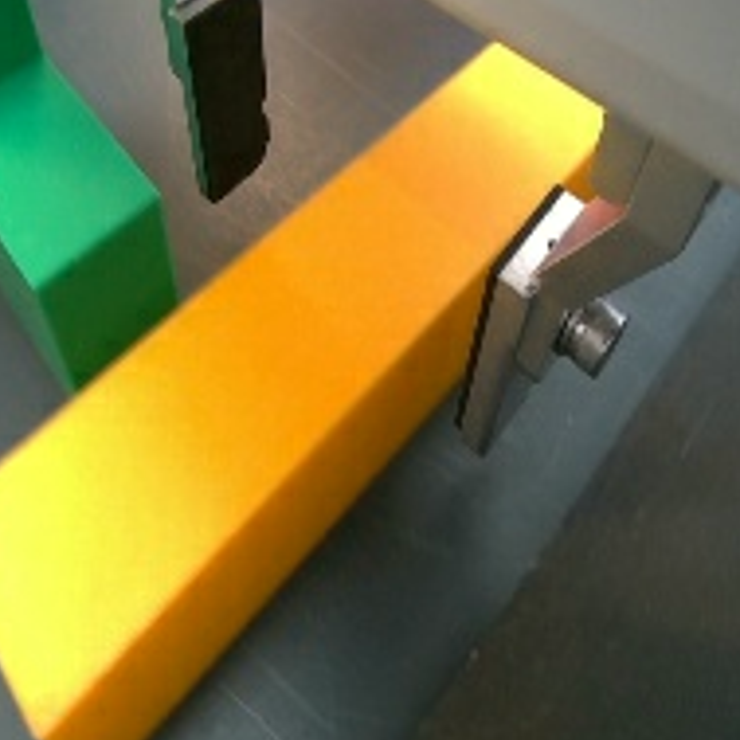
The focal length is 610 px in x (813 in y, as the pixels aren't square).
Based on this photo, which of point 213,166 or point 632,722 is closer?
point 632,722

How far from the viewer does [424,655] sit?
13.4 cm

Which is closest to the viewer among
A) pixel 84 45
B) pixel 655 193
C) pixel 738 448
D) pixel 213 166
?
pixel 655 193

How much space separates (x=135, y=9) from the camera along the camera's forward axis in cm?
23.2

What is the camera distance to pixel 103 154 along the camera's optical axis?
0.130m

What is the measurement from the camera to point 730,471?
0.126 m

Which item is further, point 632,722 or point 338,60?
point 338,60

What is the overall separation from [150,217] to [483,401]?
0.075m

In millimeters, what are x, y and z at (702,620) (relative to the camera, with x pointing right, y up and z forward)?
(55, -31, 105)

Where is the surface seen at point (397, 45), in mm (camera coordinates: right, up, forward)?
(10, 91, 233)

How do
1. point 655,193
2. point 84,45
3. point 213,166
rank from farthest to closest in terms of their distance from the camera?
point 84,45 > point 213,166 > point 655,193

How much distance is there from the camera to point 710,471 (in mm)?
128

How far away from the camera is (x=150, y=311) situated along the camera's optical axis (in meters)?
0.140

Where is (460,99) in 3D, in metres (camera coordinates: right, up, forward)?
(0.023, 0.052, 0.161)

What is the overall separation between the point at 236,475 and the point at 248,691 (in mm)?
42

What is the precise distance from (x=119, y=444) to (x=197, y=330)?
0.024 metres

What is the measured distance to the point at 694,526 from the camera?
12.1 cm

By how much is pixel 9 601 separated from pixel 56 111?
85 mm

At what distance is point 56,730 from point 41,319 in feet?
0.212

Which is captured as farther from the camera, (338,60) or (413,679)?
(338,60)

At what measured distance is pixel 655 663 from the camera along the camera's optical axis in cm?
10.4

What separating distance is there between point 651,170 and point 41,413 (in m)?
0.142

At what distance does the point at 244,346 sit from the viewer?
12.1 centimetres
